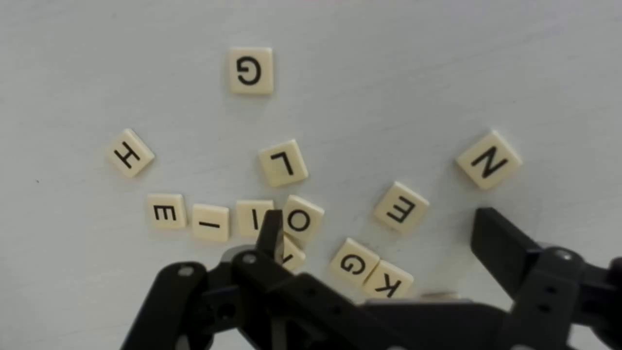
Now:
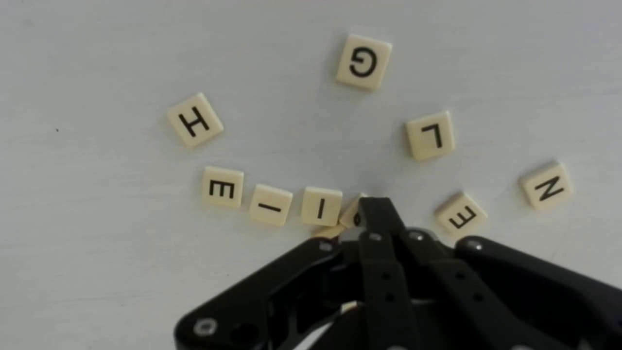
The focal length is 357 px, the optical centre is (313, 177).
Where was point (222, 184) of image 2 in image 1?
[164, 208]
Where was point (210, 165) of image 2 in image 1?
[150, 192]
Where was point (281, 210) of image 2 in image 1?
[219, 225]
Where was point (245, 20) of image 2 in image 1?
[146, 58]
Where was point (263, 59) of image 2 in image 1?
[168, 87]
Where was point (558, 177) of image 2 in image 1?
[494, 147]
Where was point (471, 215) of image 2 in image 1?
[409, 205]
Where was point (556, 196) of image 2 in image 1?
[501, 169]
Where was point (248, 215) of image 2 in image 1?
[193, 234]
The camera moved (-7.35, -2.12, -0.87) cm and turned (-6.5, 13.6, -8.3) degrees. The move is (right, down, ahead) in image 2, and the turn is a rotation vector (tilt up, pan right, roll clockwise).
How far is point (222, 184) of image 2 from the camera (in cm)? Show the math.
Match in image 1: (164, 208)
Lens distortion: small
Without the rotation = (164, 208) rotated by (6.5, -13.6, 8.3) degrees = (51, 137)
Disparity in x = 51 - 222 = -171 px
Pixels from centre = 51 - 313 = -262 px
Depth = (focal length * move right - pixels from centre * move ahead) / disparity = (357 * (-7.35) - (-262) * (-0.87)) / (-171) = (-2623.95 - 227.94) / (-171) = -2851.89 / (-171) = 16.7 cm
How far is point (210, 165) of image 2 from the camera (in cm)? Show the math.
Match in image 1: (150, 192)
Lens distortion: small
Without the rotation = (150, 192) rotated by (6.5, -13.6, 8.3) degrees = (34, 116)
Disparity in x = 34 - 210 = -176 px
Pixels from centre = 34 - 313 = -279 px
Depth = (focal length * move right - pixels from centre * move ahead) / disparity = (357 * (-7.35) - (-279) * (-0.87)) / (-176) = (-2623.95 - 242.73) / (-176) = -2866.68 / (-176) = 16.3 cm
